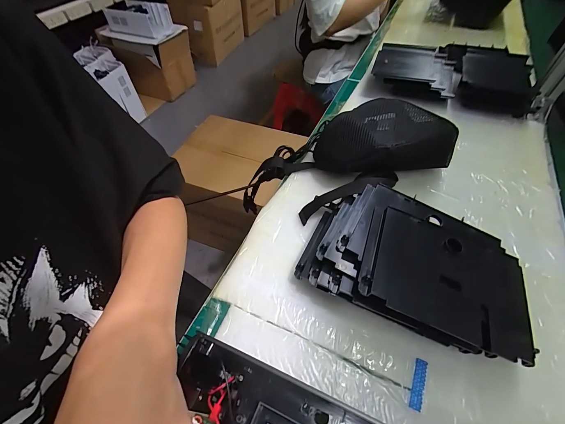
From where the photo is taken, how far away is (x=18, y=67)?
16.5 cm

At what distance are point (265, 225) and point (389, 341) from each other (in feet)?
0.747

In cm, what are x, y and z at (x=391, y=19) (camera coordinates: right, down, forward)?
(37.5, -65.9, 94.2)

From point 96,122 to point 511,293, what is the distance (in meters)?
0.443

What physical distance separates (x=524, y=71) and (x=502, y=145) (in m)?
0.240

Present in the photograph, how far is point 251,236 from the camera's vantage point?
1.394 ft

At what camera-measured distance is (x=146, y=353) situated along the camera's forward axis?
0.531ft

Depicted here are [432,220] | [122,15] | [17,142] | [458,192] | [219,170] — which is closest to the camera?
[17,142]

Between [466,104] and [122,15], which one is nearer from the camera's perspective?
[466,104]

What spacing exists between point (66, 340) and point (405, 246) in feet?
1.184

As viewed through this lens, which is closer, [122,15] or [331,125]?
[331,125]

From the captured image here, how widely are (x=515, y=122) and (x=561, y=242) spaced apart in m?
0.296

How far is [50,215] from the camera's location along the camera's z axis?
8.13 inches

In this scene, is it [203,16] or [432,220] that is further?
[203,16]

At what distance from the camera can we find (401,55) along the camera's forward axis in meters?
0.664

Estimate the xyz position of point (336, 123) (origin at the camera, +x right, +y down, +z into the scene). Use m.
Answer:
(0.088, -0.145, 0.454)

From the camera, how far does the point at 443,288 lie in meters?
0.292

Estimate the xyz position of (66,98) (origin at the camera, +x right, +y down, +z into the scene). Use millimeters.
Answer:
(-153, -81, 195)

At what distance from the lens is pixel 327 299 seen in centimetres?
35.4

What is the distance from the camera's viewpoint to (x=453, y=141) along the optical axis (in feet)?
1.366

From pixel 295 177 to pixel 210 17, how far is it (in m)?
2.360

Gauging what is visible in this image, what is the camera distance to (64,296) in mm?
249

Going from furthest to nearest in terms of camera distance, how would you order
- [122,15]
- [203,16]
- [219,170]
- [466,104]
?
[203,16], [122,15], [219,170], [466,104]
